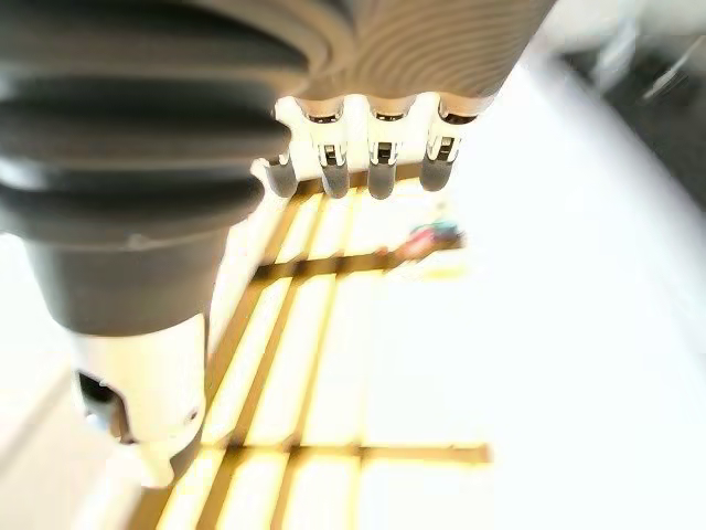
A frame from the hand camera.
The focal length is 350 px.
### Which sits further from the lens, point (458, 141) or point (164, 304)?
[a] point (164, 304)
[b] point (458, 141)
[b] point (458, 141)

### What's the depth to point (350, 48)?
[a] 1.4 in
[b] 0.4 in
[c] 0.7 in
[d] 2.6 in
[d] 2.6 in

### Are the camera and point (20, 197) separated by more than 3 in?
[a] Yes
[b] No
[b] No

